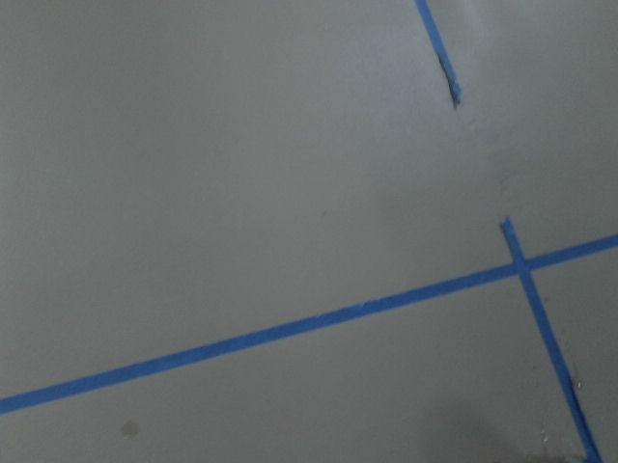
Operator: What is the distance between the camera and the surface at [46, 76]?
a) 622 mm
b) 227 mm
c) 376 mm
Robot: c)
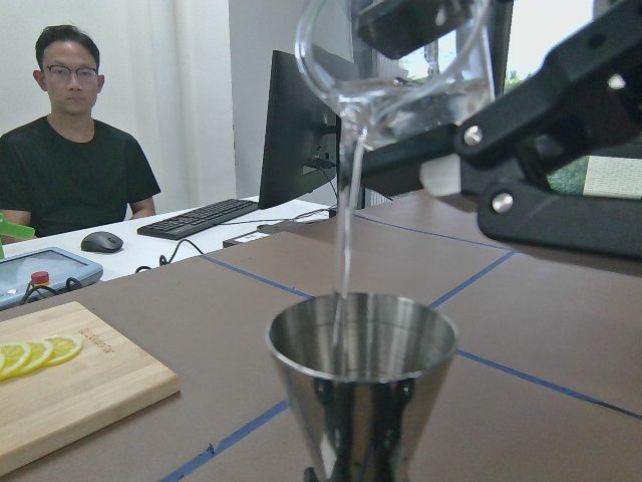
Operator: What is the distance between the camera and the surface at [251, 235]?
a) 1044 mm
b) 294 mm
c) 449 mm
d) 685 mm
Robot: a)
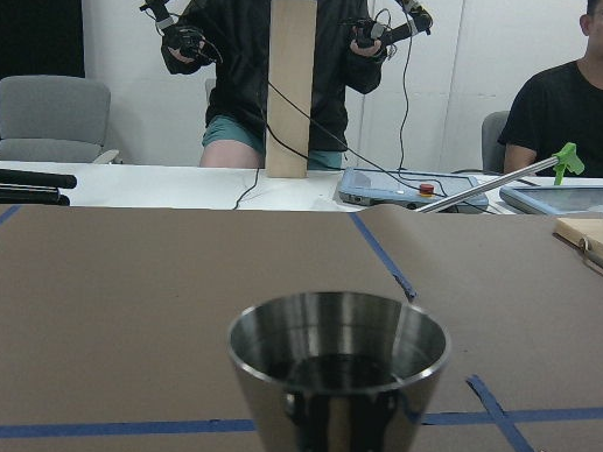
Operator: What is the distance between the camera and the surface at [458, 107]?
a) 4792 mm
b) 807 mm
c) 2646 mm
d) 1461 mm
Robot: c)
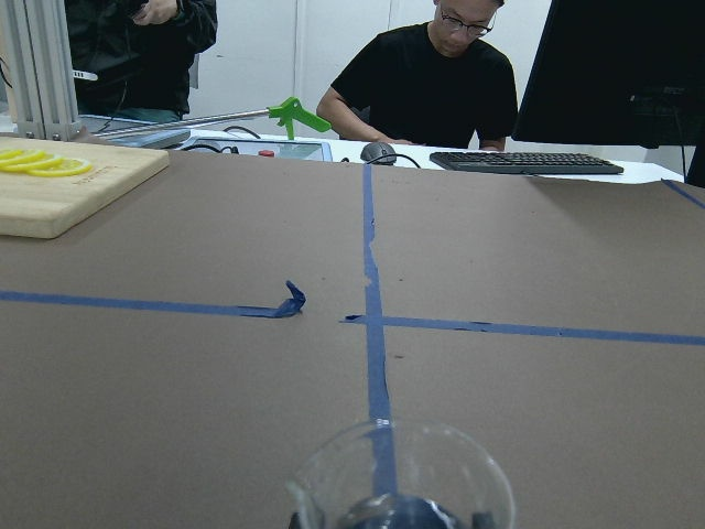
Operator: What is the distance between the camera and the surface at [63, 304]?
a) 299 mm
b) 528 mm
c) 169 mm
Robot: a)
